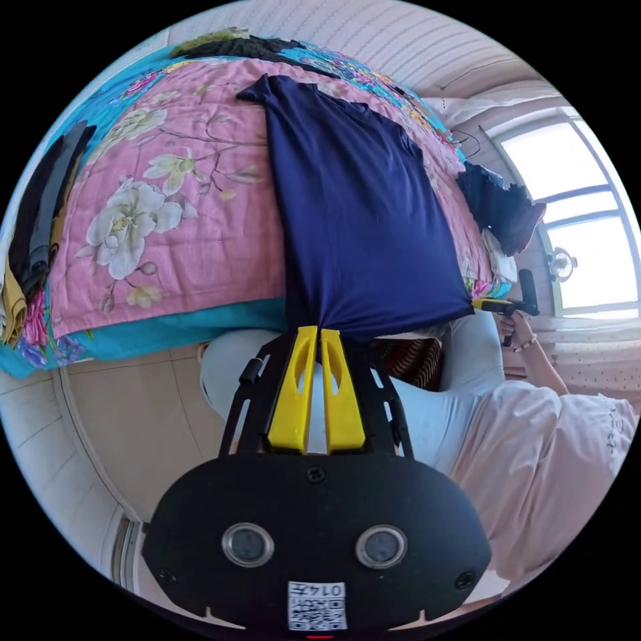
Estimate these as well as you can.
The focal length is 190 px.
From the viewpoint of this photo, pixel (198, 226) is 17.8 cm away.
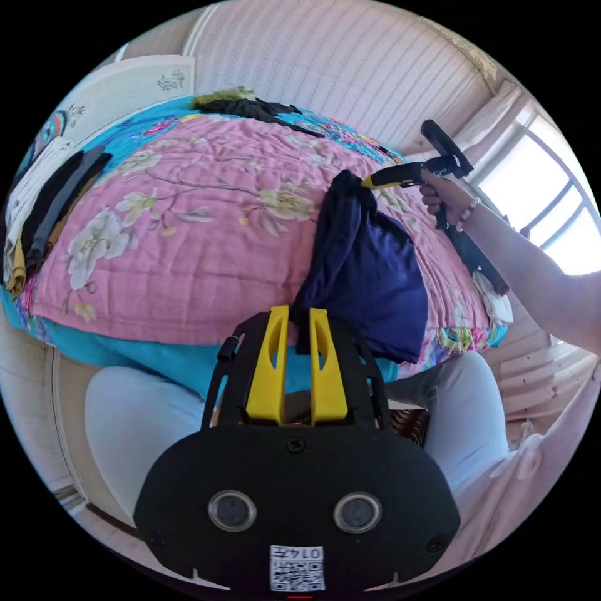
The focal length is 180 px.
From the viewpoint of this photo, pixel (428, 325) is 31.1 cm away.
